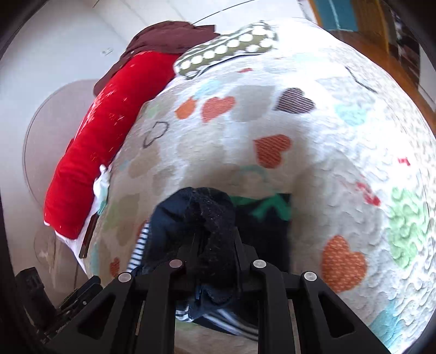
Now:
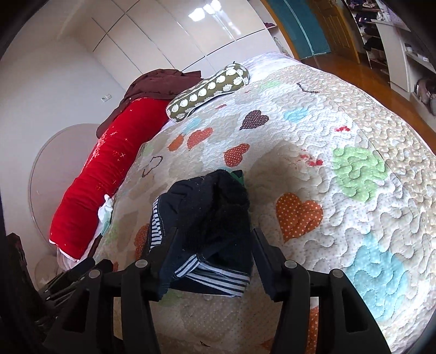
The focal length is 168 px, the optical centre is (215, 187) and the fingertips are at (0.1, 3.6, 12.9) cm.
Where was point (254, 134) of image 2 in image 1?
[297, 125]
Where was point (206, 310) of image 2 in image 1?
[225, 343]
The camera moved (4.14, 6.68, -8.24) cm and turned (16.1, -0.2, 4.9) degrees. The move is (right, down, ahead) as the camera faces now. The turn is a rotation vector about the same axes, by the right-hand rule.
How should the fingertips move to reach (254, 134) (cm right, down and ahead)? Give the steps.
In image 1: (297, 125)
Lens distortion: too large to triangulate
Depth: about 32.5 cm
Right of the camera: about 8.1 cm
Down from the camera: about -10.8 cm
Offset = (right, down, depth) - fingertips = (8.1, -10.8, 32.5) - (0.1, 3.6, 12.9) = (8.0, -14.4, 19.6) cm
If I closed now, would that point be between the fingertips? no
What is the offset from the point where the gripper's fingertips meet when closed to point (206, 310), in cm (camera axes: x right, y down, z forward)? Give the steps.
In image 1: (225, 343)
Lens distortion: too large to triangulate
Depth: about 15.7 cm
Right of the camera: about -1.1 cm
Down from the camera: about 14.4 cm
Offset = (right, down, depth) - fingertips = (-1.1, 14.4, 15.7) - (0.1, 3.6, 12.9) = (-1.2, 10.8, 2.8) cm
If I closed now, would that point be between the fingertips? no
